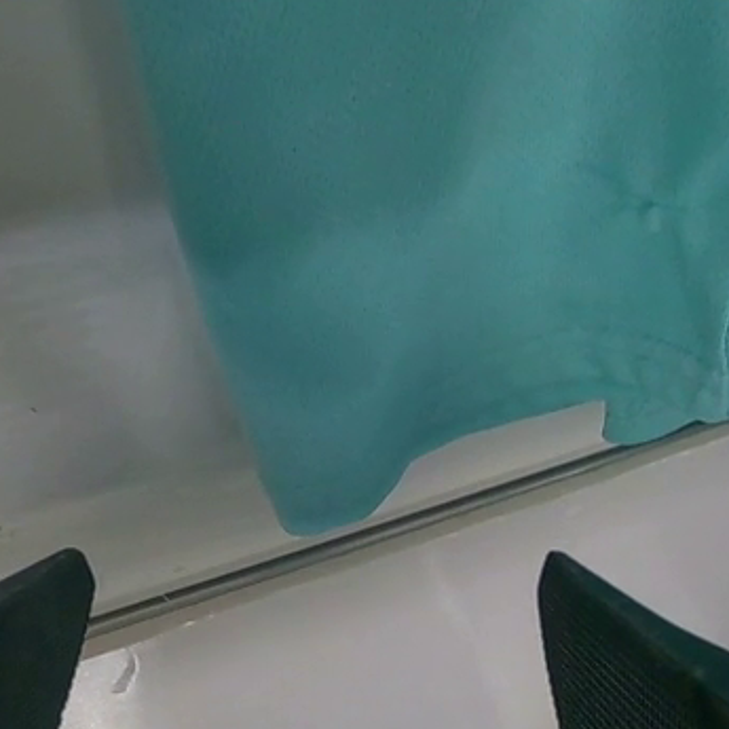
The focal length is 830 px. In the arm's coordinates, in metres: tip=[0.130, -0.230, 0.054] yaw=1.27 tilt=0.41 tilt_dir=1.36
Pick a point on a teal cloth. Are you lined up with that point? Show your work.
Teal cloth: at (491, 189)
Where the gripper would land: (243, 422)
Error right in the picture ≈ 0.052 m
Error up in the picture ≈ 0.040 m
Picture right, in the arm's axes = (cos(yaw), sin(yaw)) = (cos(1.27), sin(1.27)) = (0.296, 0.955)
Picture up, in the arm's axes = (-sin(yaw), cos(yaw)) = (-0.955, 0.296)
Move = error right × picture right + error up × picture up = 0.052 × (0.296, 0.955) + 0.040 × (-0.955, 0.296) = (-0.023, 0.061) m
New position = tip + move = (0.130, -0.230) + (-0.023, 0.061) = (0.107, -0.169) m
Distance to move = √((-0.023)² + 0.061²) = 0.065 m
Lined up (within 0.02 m)? 0.065 ≥ 0.02, so no
